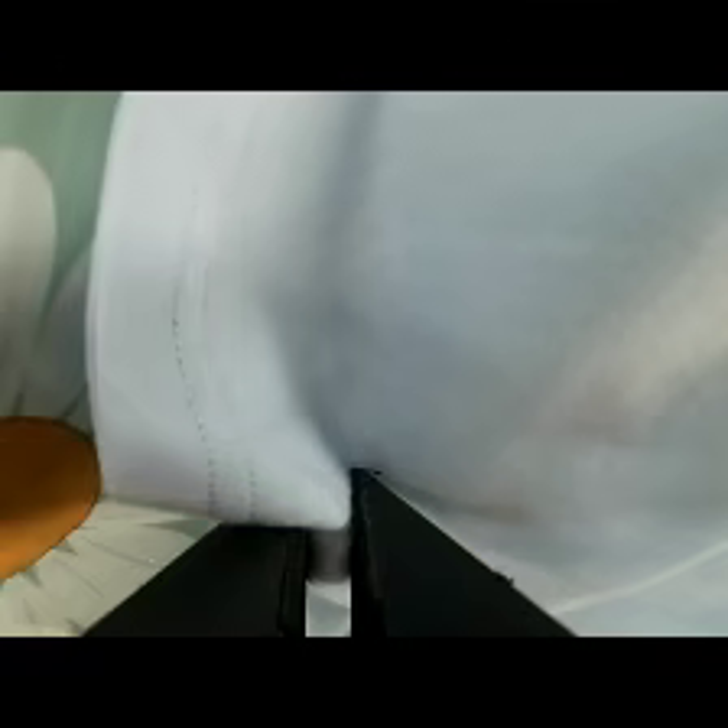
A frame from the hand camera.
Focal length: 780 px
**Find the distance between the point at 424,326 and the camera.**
0.118 metres

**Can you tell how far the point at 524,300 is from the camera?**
0.117 metres

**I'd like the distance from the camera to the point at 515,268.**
0.116 metres

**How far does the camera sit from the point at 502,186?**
0.111 metres

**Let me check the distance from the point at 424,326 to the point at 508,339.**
0.013 metres

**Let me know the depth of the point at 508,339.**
0.119 metres

